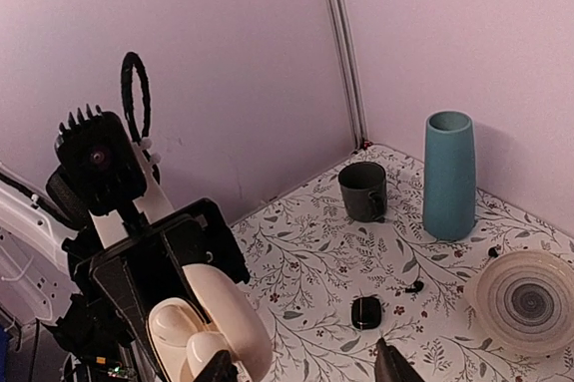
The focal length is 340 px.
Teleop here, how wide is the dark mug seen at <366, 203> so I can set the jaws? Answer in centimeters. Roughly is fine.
8
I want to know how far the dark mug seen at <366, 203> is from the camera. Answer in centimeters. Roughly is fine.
62
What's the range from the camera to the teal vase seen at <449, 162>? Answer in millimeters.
470
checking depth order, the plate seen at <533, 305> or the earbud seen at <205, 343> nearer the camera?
earbud
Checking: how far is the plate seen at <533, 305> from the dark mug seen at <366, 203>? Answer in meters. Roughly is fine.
0.34
